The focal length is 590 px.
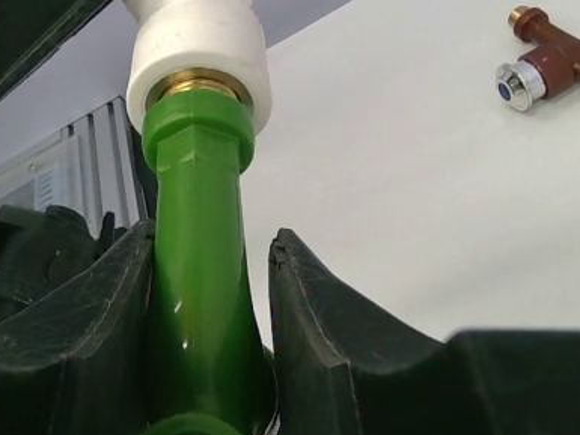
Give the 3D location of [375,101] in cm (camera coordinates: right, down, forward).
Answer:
(7.5, -10.4, 52.9)

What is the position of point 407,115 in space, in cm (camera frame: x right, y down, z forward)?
(9.8, -8.7, 50.6)

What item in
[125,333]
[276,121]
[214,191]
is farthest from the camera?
[276,121]

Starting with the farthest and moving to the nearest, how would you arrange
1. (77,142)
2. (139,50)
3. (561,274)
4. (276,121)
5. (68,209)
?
(77,142) → (276,121) → (68,209) → (561,274) → (139,50)

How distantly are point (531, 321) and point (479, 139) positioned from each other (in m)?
0.15

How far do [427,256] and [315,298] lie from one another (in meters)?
0.35

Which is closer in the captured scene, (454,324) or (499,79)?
(454,324)

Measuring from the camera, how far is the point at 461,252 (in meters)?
0.42

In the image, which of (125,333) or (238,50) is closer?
(125,333)

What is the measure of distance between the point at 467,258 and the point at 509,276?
0.03 meters

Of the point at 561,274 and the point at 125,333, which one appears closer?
the point at 125,333

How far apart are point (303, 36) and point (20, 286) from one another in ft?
1.28

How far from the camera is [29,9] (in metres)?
0.14

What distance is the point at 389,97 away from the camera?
0.52 metres

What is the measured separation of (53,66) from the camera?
0.64 metres

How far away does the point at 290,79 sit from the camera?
0.59 m

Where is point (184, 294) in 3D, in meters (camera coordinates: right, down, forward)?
(-0.019, 0.014, 0.105)

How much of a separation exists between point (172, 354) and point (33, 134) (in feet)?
2.25

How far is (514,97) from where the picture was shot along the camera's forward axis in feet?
1.47

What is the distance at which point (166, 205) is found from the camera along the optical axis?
4.71 inches

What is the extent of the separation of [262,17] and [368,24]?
14.8 cm

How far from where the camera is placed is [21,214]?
0.40 m

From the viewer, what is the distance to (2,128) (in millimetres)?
680
